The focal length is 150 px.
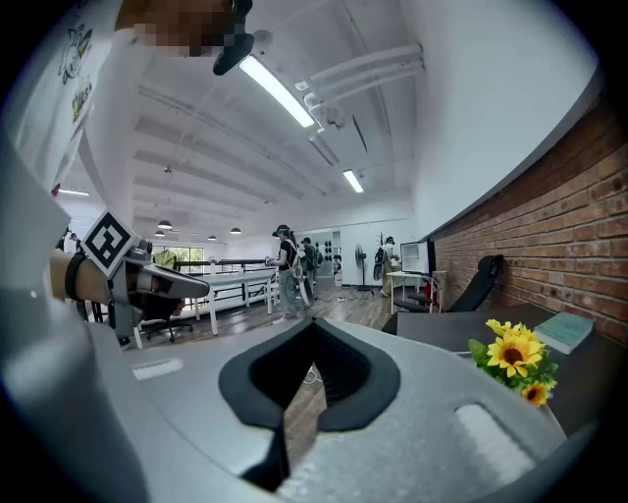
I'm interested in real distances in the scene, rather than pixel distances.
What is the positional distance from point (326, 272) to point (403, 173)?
3.75 metres

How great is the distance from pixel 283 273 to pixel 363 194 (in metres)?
3.66

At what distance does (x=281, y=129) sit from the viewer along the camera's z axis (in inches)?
86.51

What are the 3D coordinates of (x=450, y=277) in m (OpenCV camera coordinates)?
(1.888, 0.427, 1.611)

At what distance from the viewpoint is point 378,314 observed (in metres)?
2.31

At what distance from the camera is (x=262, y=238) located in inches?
193.11

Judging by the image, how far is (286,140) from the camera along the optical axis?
8.193 ft

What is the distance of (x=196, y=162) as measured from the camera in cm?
264.3

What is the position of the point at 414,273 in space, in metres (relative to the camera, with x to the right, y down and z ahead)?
(1.406, 0.377, 1.840)

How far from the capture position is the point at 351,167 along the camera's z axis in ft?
10.16

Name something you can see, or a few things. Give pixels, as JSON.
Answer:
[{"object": "sunflowers", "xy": [518, 363]}]

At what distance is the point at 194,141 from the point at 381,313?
186.41 inches

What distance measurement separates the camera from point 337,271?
191.41 inches

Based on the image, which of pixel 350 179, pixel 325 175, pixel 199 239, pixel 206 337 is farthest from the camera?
pixel 199 239

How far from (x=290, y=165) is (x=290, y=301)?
2.99 m

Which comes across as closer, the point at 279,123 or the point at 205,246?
the point at 279,123

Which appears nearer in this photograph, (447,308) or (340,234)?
(447,308)

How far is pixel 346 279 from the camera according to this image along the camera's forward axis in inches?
180.35
